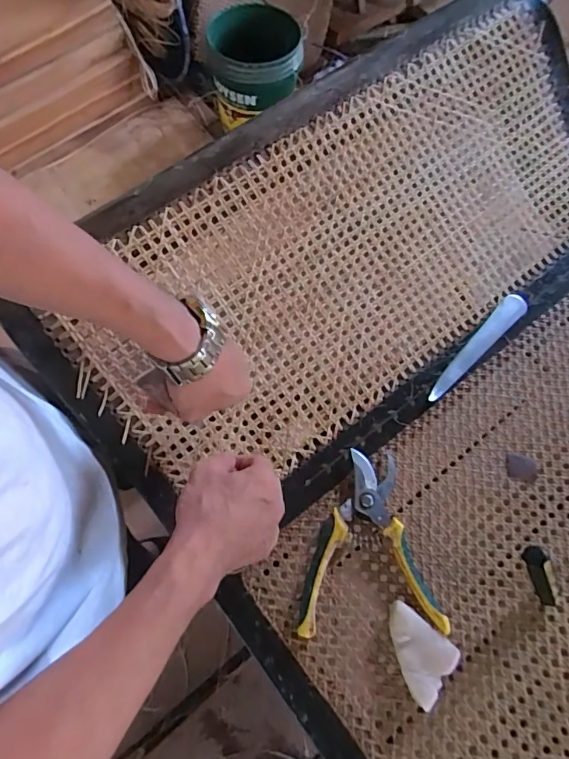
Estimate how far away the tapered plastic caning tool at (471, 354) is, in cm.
55.9
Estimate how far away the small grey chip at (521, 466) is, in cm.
50.3
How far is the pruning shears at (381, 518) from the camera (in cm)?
46.7
